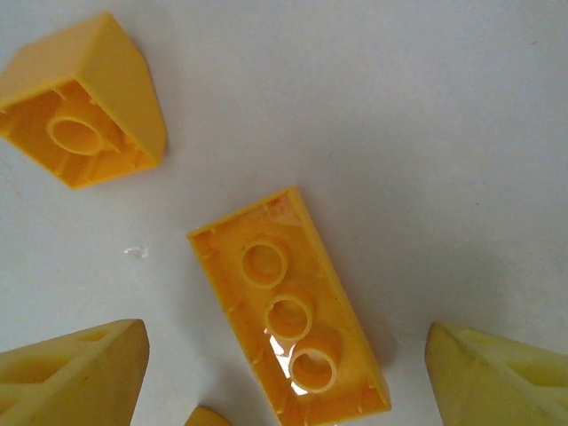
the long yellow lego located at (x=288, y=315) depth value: 9.6 cm.
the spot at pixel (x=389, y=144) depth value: 9.2 cm.
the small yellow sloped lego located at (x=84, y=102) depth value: 8.4 cm.
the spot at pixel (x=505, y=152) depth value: 8.7 cm.
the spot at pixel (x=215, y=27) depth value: 9.7 cm.
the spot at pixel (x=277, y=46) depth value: 9.4 cm.
